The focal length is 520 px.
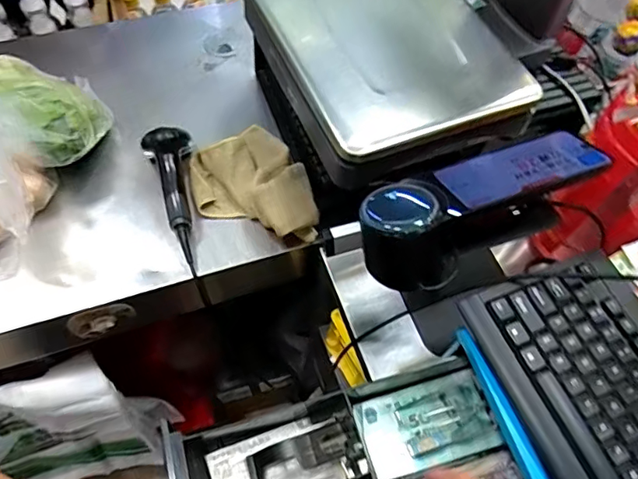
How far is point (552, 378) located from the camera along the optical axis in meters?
0.43

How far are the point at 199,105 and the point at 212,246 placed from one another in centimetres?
33.9

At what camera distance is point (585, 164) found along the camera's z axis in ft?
1.60

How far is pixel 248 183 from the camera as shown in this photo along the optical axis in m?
0.69

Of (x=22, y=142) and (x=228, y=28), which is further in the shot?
(x=228, y=28)

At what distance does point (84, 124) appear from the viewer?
66.3 centimetres

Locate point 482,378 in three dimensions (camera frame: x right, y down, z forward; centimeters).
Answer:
(14.5, 12.3, 46.3)

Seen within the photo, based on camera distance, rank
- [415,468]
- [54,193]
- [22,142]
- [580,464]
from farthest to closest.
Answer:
[54,193]
[22,142]
[415,468]
[580,464]

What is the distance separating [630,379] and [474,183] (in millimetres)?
209

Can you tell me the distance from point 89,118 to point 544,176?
0.55m

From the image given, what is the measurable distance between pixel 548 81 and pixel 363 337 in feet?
1.45

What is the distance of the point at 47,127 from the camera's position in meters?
0.65

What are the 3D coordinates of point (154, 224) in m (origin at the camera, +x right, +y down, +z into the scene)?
(-0.216, -0.020, 0.689)

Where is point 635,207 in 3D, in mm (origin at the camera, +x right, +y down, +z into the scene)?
(321, -33, 532)

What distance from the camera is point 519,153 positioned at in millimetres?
521

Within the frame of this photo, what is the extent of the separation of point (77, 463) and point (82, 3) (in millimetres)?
855

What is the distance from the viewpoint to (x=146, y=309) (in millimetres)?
670

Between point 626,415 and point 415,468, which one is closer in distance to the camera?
point 626,415

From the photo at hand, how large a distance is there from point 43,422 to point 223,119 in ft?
1.82

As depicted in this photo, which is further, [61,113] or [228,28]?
[228,28]

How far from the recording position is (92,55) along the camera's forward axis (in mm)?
928

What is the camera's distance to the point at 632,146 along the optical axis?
0.51 m

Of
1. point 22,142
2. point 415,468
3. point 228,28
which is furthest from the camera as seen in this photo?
point 228,28
